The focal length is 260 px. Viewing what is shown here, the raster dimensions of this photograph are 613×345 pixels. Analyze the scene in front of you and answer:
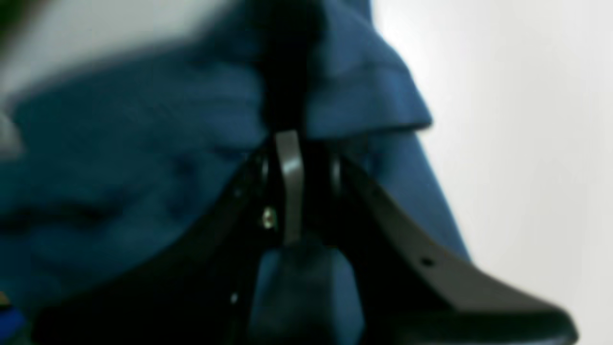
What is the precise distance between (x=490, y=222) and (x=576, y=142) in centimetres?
8.1

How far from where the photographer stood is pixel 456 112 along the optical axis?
0.151 metres

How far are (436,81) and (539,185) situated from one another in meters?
0.097

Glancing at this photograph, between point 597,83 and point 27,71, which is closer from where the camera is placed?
point 27,71

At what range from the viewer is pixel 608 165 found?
0.570 ft

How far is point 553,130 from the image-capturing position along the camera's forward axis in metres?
0.164

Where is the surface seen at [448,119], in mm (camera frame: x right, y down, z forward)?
(81, -31, 151)

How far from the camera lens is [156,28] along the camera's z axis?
11.8 centimetres

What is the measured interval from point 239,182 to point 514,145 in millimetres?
167

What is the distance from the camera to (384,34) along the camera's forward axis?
141mm

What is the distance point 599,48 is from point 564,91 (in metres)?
0.043

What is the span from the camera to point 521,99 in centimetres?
15.8

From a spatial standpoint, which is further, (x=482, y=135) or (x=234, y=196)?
(x=482, y=135)

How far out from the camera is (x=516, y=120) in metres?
0.159

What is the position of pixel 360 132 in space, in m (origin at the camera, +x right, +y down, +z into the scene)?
(0.026, -0.019, 0.125)

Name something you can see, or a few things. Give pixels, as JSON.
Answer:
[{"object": "t-shirt", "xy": [143, 143]}]

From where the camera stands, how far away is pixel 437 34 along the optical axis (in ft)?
0.479
